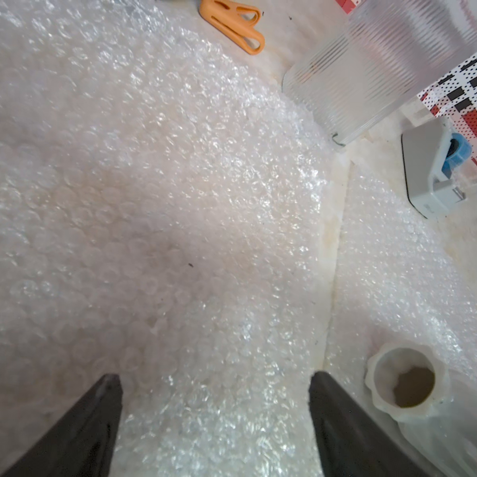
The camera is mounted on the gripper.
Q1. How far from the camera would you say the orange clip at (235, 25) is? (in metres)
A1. About 0.215 metres from the camera.

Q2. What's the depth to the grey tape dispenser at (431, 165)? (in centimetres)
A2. Looks like 32.8 centimetres.

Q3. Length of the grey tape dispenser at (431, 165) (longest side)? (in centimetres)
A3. 11.8 centimetres end to end.

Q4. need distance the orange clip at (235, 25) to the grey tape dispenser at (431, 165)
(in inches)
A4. The distance is about 11.3 inches.

